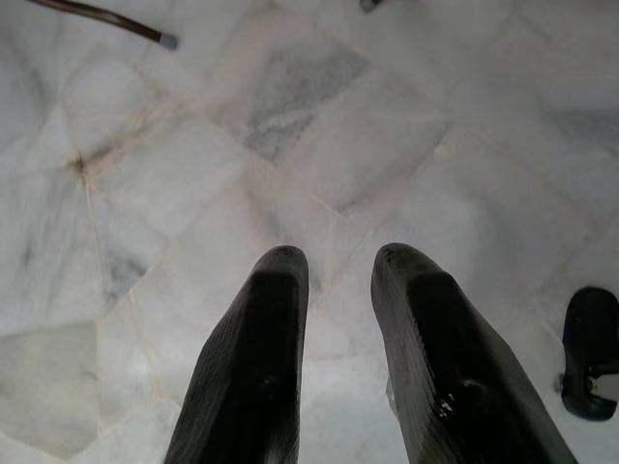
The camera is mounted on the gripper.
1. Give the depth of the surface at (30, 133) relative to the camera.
827 millimeters.
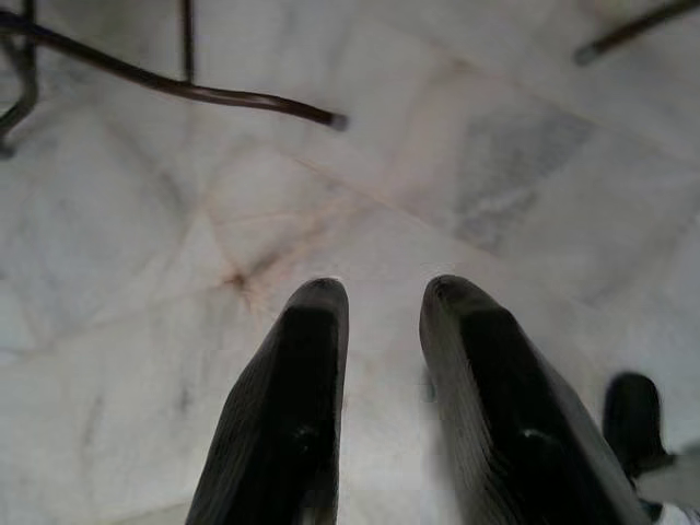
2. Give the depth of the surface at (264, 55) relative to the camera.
795 millimeters.
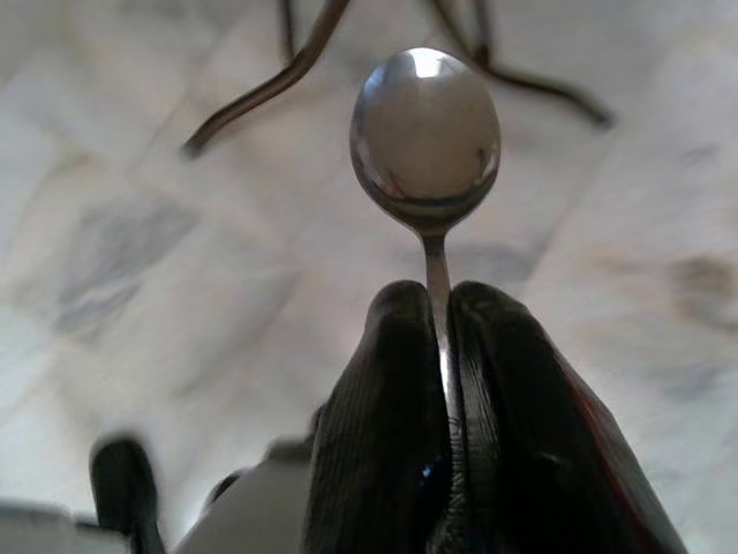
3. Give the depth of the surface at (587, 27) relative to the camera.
866 millimeters.
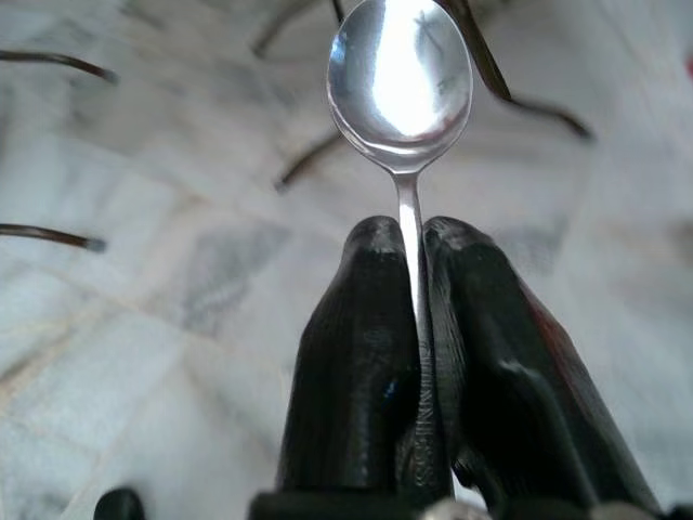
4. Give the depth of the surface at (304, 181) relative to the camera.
873 millimeters.
